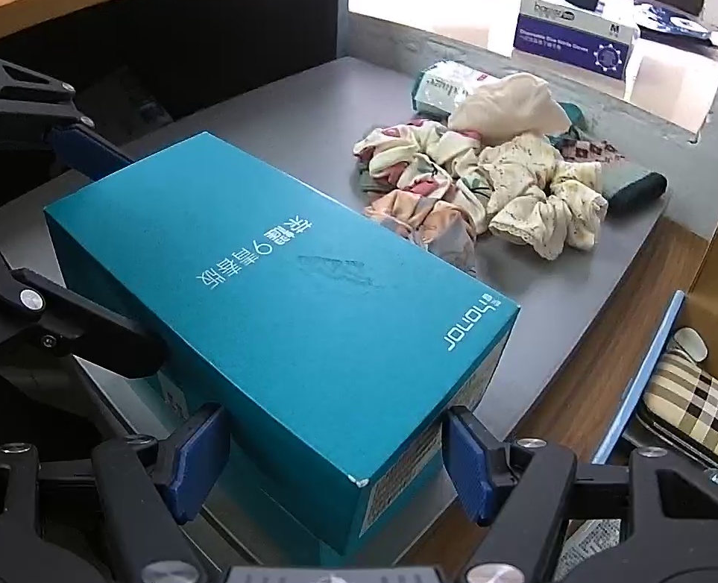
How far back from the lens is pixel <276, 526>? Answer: From the lens, pixel <276, 526> is about 18.5 centimetres away.
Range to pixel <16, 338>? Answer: The distance between the lens and pixel <16, 338> is 12.4 centimetres.
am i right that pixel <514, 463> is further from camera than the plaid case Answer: no
